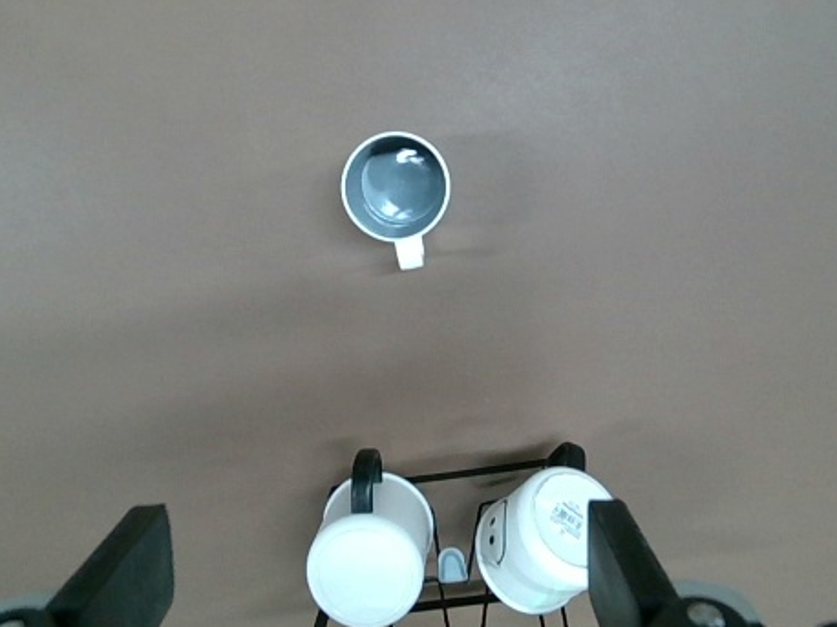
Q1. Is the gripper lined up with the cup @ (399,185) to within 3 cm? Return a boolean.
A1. False

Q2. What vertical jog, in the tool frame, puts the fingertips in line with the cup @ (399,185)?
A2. The gripper should go 2.7 in up.

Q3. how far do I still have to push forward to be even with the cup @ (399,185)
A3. Roughly 17.2 in ahead of the tips.

